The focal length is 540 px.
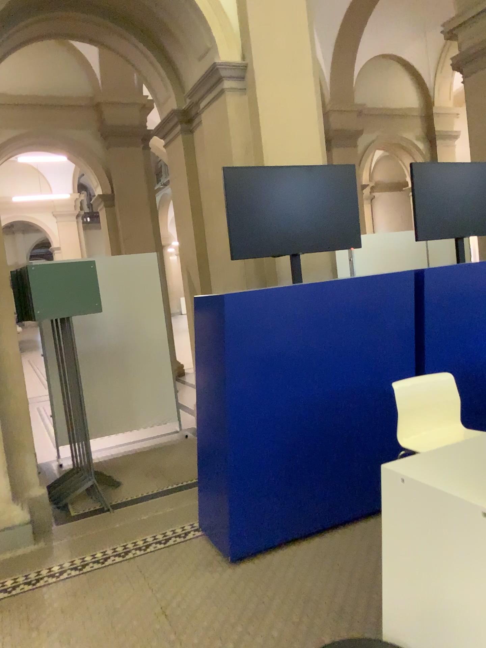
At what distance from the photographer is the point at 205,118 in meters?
4.49

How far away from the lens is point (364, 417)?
3.25 m

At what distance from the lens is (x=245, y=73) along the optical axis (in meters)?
4.16

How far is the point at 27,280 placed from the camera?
4023 millimetres

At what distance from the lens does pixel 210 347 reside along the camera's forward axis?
2998mm

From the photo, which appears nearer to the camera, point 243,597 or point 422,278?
point 243,597

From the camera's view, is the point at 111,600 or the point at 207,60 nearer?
the point at 111,600

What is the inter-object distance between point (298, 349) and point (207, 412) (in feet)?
2.05

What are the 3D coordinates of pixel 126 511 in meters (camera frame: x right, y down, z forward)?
(-0.83, 1.33, 3.79)

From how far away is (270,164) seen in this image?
4305 millimetres

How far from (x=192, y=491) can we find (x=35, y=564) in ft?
3.99

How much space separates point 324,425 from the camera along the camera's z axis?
313 centimetres

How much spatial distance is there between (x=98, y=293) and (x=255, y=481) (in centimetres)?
212

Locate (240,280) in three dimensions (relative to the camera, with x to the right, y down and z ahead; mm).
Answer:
(-29, -338, 4422)

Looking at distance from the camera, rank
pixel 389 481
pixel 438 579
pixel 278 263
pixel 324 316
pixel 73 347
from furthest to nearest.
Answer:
pixel 73 347 > pixel 278 263 > pixel 324 316 > pixel 389 481 > pixel 438 579

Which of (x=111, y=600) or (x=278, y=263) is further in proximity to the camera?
(x=278, y=263)

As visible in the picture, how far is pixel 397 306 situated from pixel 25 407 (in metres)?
2.58

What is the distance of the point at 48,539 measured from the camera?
11.5 ft

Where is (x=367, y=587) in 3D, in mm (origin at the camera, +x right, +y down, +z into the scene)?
(588, 1267, 2574)

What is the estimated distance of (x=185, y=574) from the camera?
9.43ft

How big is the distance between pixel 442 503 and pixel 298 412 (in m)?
1.61

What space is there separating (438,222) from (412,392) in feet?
6.06

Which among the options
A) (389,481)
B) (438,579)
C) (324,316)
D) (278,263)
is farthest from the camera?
(278,263)
